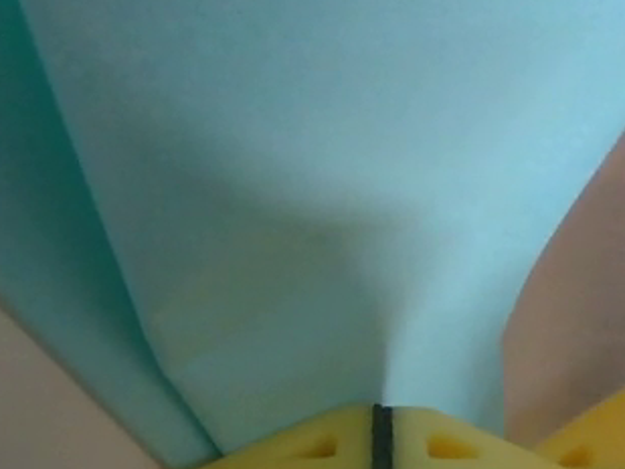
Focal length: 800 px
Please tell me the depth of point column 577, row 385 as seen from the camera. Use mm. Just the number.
143
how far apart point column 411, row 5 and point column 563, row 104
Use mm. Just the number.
43
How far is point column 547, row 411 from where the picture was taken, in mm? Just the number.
137
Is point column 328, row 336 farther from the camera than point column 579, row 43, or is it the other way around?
point column 579, row 43
